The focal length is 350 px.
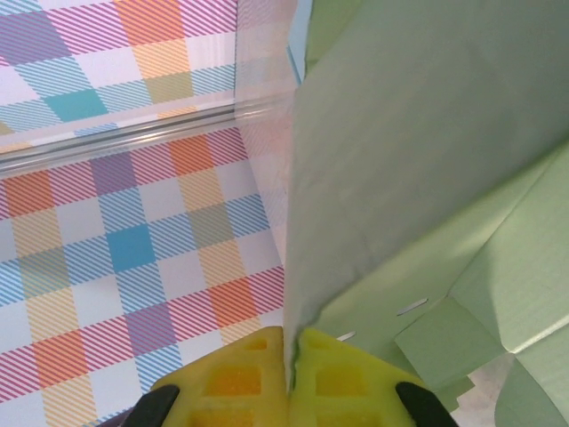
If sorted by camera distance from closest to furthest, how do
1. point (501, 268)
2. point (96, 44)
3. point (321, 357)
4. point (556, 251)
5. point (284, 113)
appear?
point (321, 357) → point (556, 251) → point (501, 268) → point (284, 113) → point (96, 44)

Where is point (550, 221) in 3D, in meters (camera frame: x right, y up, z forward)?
(0.103, -0.002, 0.132)

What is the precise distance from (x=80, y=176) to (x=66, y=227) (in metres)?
0.115

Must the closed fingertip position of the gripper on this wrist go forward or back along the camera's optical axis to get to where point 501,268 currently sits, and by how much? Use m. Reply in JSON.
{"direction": "forward", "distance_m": 0.066}

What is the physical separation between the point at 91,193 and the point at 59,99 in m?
0.212

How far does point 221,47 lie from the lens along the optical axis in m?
0.625

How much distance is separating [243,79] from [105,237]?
44.5 cm

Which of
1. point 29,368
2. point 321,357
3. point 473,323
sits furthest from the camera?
point 29,368

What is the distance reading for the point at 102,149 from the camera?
778 millimetres

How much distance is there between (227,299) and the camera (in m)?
0.751

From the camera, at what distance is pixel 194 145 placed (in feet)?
2.694

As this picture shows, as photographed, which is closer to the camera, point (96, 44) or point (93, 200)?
point (96, 44)

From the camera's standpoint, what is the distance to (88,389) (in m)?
0.674

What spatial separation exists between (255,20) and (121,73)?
12.15 inches

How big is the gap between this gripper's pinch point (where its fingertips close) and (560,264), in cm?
11.5

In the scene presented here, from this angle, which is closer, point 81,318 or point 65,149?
point 81,318

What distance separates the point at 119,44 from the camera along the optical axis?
548mm

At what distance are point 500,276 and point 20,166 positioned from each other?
0.889 meters

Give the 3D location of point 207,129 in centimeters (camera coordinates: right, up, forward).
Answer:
(-17.3, 20.2, 82.8)

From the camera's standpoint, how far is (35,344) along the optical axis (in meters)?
0.679

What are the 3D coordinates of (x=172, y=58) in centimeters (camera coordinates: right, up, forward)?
(-19.2, 27.7, 61.4)

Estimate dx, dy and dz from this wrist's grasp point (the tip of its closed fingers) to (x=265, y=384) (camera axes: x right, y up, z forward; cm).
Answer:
(-0.4, 0.3, -2.7)

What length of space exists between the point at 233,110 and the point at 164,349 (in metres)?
0.547

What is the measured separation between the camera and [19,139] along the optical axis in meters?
0.699

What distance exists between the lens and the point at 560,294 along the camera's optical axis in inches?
5.39

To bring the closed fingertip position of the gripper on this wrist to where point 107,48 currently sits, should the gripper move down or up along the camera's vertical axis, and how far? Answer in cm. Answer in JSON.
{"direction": "up", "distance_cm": 29.9}

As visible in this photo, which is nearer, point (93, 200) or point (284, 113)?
point (284, 113)
